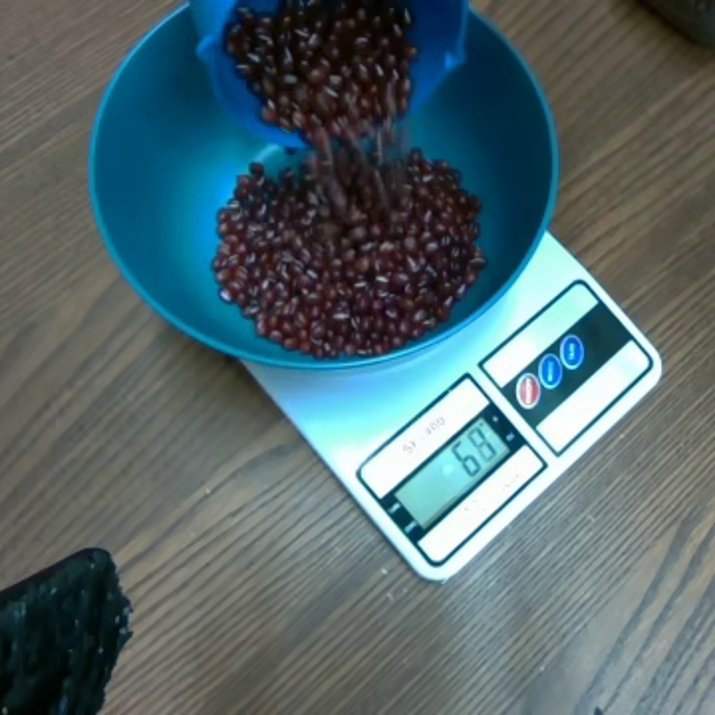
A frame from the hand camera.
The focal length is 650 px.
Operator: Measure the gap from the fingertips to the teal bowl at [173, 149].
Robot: 9.4 inches
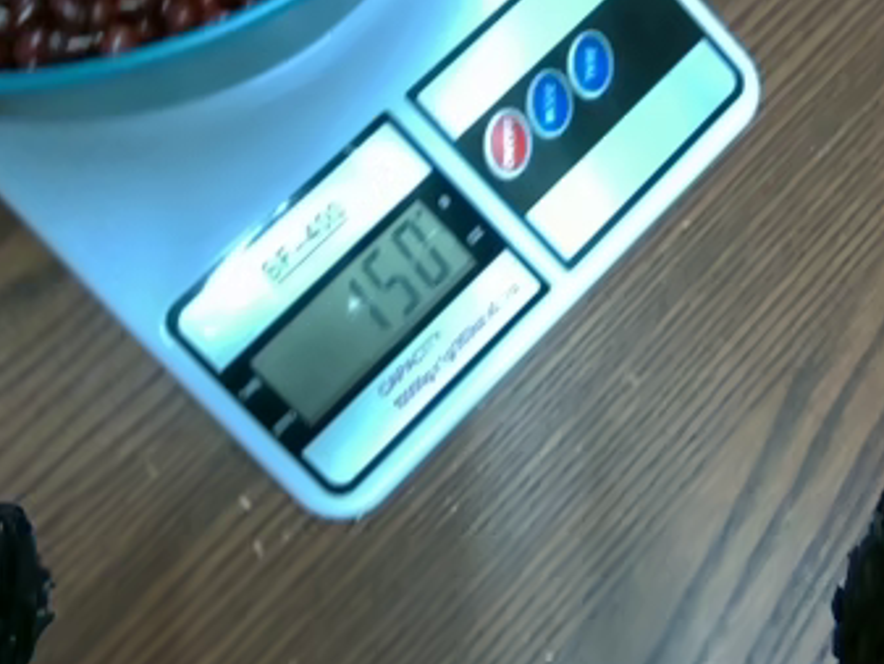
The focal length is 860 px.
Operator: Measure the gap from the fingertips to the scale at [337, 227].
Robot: 4.2 inches
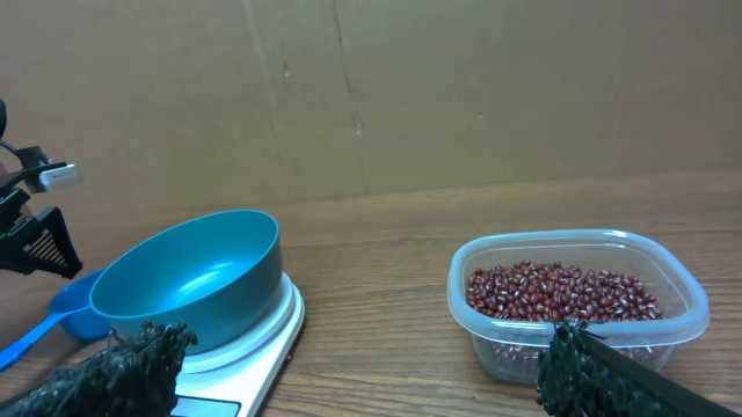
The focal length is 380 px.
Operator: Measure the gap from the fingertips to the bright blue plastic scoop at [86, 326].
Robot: 17.6 inches
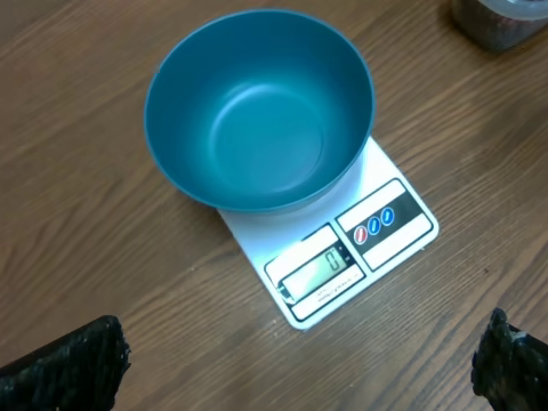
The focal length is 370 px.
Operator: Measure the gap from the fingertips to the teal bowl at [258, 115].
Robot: 10.6 inches
